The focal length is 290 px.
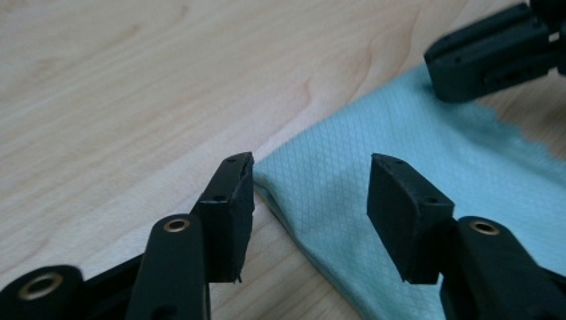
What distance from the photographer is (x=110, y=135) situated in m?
0.132

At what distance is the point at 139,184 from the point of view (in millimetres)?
121

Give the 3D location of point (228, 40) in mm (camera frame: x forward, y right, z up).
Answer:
(171, -32, 71)

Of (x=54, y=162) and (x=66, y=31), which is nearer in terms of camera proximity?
(x=54, y=162)

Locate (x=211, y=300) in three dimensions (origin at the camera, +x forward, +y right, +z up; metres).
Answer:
(0.101, -0.025, -0.049)

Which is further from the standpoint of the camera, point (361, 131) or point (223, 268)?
point (361, 131)

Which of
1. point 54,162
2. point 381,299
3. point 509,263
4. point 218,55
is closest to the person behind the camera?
point 509,263

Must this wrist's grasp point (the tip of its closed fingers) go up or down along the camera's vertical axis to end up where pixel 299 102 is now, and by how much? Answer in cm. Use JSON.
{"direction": "up", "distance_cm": 3.8}

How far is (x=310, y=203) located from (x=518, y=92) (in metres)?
0.148

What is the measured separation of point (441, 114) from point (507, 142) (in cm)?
3.6

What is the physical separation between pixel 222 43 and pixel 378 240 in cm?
13.7

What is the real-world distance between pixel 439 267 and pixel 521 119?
0.135m

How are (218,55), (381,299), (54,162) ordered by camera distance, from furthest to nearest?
(218,55), (54,162), (381,299)

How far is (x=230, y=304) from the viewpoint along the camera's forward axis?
10.1cm

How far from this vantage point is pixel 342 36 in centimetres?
18.1

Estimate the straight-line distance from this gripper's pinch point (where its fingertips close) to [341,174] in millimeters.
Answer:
16

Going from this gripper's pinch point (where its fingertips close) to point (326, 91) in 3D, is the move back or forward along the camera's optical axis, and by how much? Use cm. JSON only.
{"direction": "forward", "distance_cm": 4.2}

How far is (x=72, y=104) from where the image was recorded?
140 mm

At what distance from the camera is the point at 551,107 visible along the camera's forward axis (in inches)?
6.38

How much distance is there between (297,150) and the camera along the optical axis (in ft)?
0.398

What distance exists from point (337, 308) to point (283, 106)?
95mm

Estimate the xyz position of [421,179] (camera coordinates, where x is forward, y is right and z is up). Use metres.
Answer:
(0.077, 0.037, -0.005)

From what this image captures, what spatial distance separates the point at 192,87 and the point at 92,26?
0.079 m

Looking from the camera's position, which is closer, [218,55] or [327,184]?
[327,184]

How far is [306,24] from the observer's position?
0.604ft

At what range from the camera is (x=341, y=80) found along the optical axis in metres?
0.161

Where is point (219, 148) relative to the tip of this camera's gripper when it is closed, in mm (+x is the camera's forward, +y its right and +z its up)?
(19, -39, 13)
